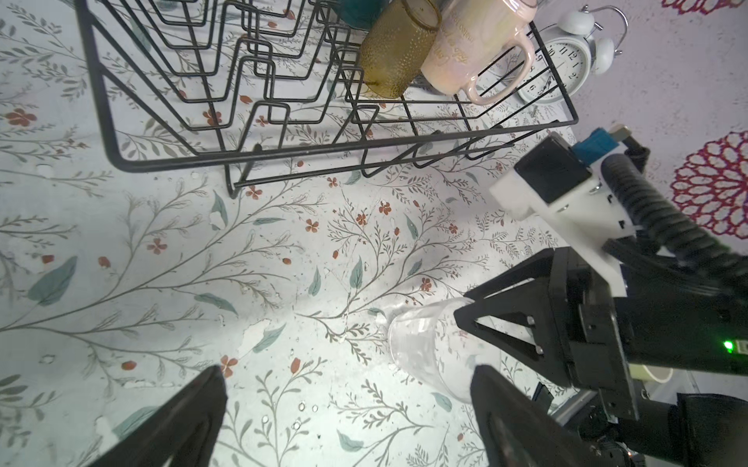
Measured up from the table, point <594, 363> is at 14.7 centimetres.
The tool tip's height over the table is 14.2 centimetres.
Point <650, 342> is 16.6 centimetres above the table.
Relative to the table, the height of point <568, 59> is 7.4 centimetres.
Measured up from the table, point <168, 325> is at 0.0 centimetres.
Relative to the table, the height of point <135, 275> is 0.0 centimetres.
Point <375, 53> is 4.7 centimetres above the table.
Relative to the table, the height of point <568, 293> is 14.2 centimetres.
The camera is 23.9 centimetres above the table.
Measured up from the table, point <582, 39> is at 10.0 centimetres.
